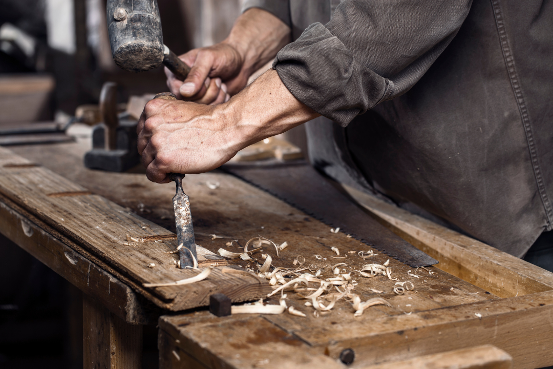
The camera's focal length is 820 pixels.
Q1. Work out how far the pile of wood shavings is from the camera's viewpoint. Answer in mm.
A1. 1012 millimeters

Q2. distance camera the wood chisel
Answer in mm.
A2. 1051 millimeters

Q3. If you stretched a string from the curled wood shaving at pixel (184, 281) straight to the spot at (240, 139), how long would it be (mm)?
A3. 223 millimeters

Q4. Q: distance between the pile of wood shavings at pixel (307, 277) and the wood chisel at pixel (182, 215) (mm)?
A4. 180 millimeters

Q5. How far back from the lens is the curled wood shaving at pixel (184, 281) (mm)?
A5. 930 millimeters

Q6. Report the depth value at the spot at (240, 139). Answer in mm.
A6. 1064 millimeters

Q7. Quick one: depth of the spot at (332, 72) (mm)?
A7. 1020 millimeters

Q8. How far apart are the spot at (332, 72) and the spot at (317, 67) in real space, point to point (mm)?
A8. 19 millimeters

